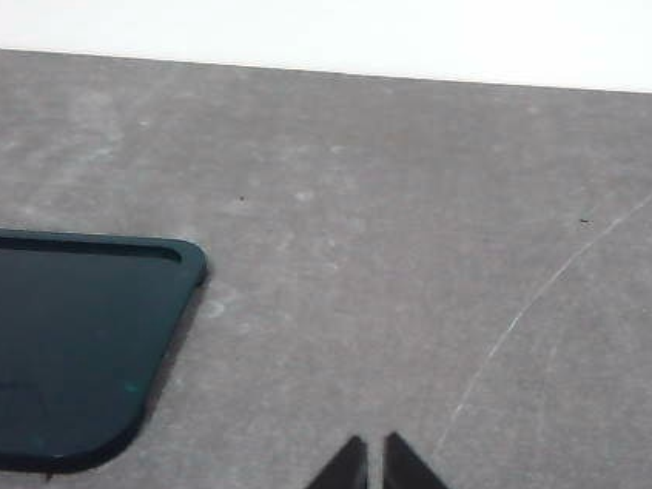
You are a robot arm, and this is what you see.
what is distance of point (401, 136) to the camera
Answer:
22.6 in
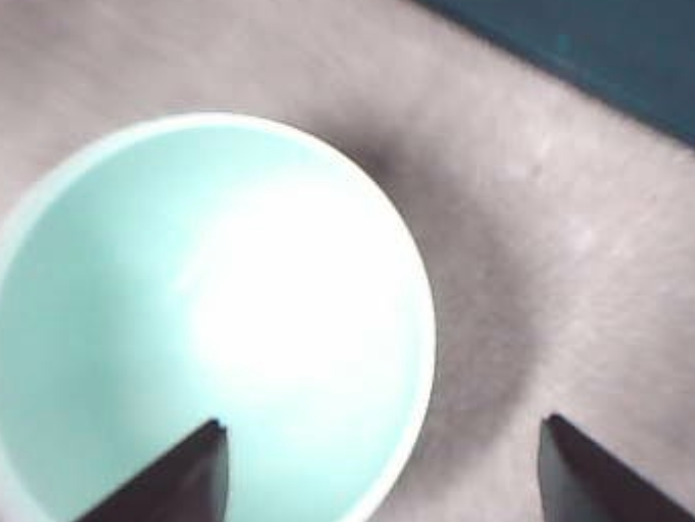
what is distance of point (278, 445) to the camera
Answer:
10.8 in
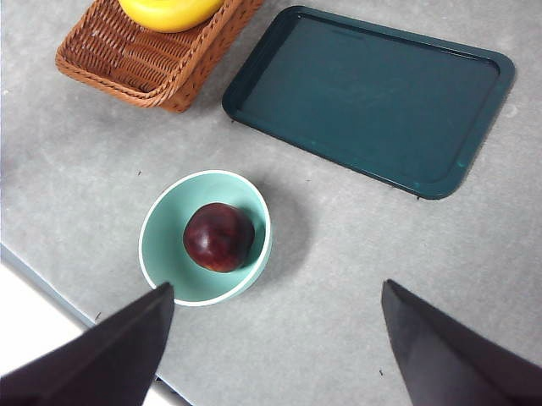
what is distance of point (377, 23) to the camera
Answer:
16.9 in
